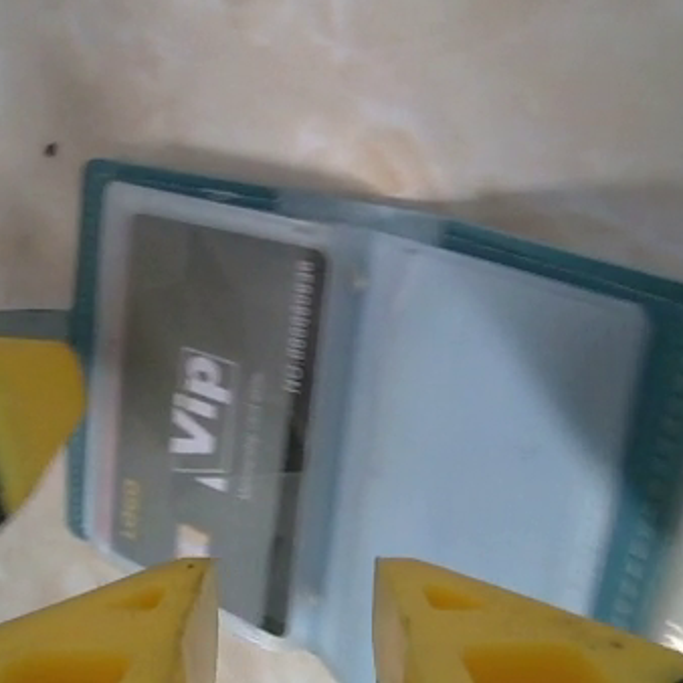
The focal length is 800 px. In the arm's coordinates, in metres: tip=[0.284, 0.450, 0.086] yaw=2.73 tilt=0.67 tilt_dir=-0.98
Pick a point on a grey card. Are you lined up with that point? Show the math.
Grey card: pixel (209, 388)
Where the gripper would land if it went straight down: (488, 454)
Offset right in the picture: about -0.063 m
Offset up in the picture: about 0.005 m
Picture right, in the arm's axes = (cos(yaw), sin(yaw)) = (cos(2.73), sin(2.73)) = (-0.916, 0.400)
Picture up, in the arm's axes = (-sin(yaw), cos(yaw)) = (-0.400, -0.916)
Move = offset right * picture right + offset up * picture up = -0.063 * (-0.916, 0.400) + 0.005 * (-0.400, -0.916) = (0.056, -0.030) m
New position = tip + move = (0.284, 0.450) + (0.056, -0.030) = (0.340, 0.420) m
Length of the move = sqrt(0.056^2 + (-0.030)^2) = 0.064 m
Lined up (within 0.02 m)? 0.064 >= 0.02, so no
